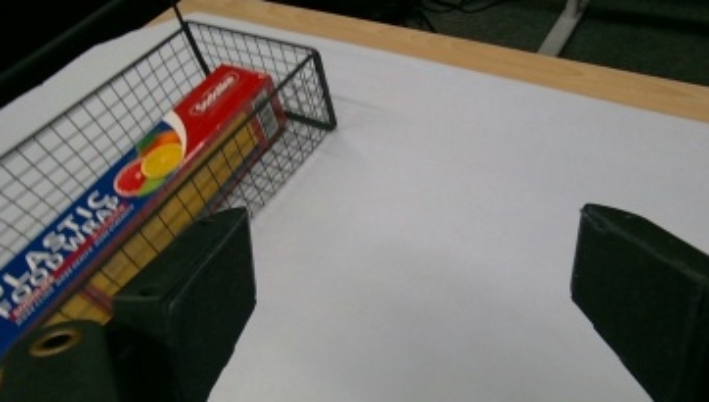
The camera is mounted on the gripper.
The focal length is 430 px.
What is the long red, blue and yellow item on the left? It is a box of plastic food wrap.
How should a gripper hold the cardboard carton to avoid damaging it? Grip gently across its narrow width.
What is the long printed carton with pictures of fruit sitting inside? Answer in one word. Basket
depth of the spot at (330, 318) 27.2 cm.
